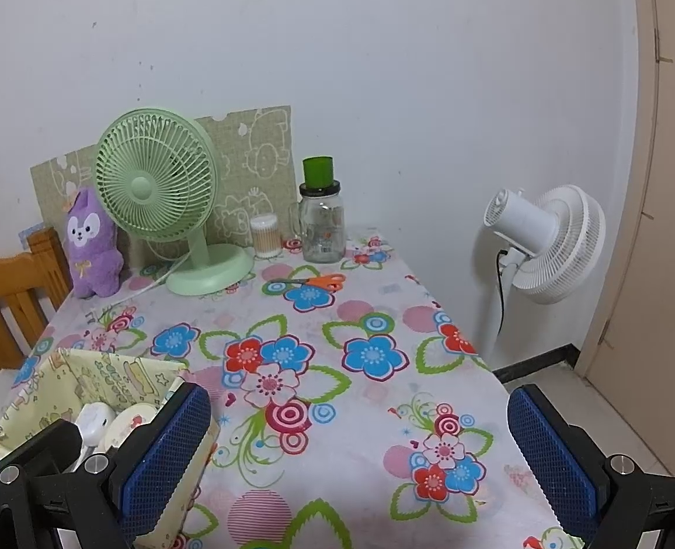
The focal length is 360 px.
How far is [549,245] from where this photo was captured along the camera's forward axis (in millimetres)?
679

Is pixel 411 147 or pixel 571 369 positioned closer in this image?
pixel 411 147

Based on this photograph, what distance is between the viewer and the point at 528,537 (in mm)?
207

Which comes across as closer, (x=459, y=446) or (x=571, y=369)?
(x=459, y=446)

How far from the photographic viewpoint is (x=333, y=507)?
263 millimetres

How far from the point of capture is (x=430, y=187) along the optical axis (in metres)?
0.789

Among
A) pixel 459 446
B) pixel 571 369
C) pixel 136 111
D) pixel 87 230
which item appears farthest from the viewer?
pixel 571 369

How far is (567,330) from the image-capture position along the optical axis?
118.3 centimetres

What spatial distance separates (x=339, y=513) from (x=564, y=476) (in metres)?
0.251

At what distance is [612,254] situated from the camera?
0.980 m

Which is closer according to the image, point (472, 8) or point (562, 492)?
point (562, 492)

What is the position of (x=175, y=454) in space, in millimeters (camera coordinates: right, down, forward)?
(-45, 48, 82)

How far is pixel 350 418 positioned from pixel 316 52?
2.078 ft

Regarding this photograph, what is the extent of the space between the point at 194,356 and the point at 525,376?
127.6 cm

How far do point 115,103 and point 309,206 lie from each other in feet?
1.487

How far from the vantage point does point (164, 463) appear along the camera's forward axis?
76 millimetres

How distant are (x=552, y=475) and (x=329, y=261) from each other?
0.591 metres

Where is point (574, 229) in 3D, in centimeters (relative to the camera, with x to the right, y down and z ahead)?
(48.5, -9.6, 62.1)

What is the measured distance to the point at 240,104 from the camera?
0.623m

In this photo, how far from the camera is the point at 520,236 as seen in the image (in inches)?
27.30

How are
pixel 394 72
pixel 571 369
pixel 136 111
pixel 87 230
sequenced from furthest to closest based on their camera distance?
1. pixel 571 369
2. pixel 394 72
3. pixel 87 230
4. pixel 136 111

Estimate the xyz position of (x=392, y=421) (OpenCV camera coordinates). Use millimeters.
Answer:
(55, 150, 343)

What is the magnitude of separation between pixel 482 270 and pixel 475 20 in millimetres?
653
